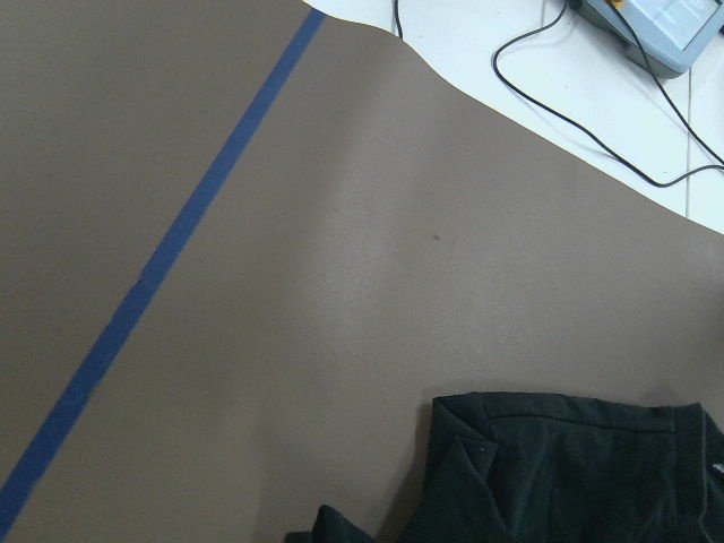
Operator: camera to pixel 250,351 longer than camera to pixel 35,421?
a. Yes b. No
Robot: a. Yes
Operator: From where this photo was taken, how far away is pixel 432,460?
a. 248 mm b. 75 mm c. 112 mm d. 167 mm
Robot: a. 248 mm
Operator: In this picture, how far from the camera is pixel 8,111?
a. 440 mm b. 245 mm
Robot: b. 245 mm
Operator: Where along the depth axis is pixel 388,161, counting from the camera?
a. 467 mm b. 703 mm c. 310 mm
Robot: c. 310 mm
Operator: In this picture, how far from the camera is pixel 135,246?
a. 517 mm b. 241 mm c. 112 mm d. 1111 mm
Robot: b. 241 mm
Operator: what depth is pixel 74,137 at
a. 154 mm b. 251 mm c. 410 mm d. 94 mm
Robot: b. 251 mm
